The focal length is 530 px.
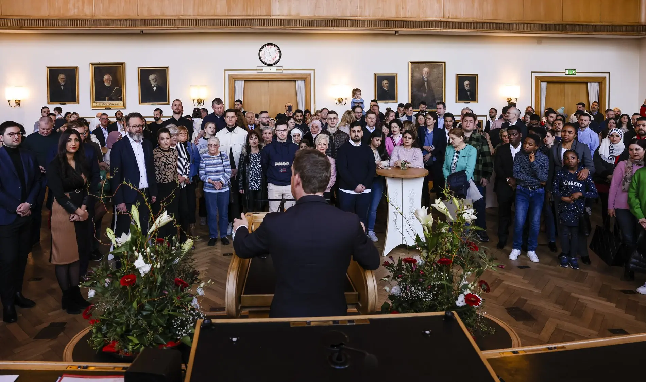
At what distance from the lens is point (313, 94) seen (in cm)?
1310

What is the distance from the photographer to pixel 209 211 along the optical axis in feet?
23.1

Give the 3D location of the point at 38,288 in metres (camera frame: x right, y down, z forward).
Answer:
(-2.83, 0.97, 5.26)

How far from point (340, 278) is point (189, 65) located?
11.3 meters

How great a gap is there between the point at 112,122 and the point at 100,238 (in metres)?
5.66

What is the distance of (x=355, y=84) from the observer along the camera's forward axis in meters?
13.1

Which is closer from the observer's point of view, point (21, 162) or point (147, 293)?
point (147, 293)

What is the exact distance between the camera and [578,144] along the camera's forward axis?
21.0ft

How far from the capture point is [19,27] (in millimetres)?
11844

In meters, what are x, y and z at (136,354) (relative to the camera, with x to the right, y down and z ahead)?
(-0.87, 0.76, 2.46)

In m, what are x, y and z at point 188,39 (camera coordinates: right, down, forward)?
(-3.22, -3.64, 12.70)

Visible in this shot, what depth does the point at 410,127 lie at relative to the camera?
294 inches

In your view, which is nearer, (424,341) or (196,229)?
(424,341)

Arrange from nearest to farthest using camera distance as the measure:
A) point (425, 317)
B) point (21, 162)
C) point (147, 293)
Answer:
1. point (425, 317)
2. point (147, 293)
3. point (21, 162)

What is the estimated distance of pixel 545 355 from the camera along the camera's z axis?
180 centimetres

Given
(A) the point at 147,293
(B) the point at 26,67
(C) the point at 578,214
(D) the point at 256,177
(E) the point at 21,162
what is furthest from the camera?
(B) the point at 26,67

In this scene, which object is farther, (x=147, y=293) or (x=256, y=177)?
(x=256, y=177)

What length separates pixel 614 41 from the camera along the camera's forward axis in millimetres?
13875

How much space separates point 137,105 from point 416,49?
6.98 meters

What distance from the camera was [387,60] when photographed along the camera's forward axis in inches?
517

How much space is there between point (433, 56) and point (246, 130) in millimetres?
6857

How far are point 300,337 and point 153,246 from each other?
4.51ft

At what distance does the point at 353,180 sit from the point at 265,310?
342cm
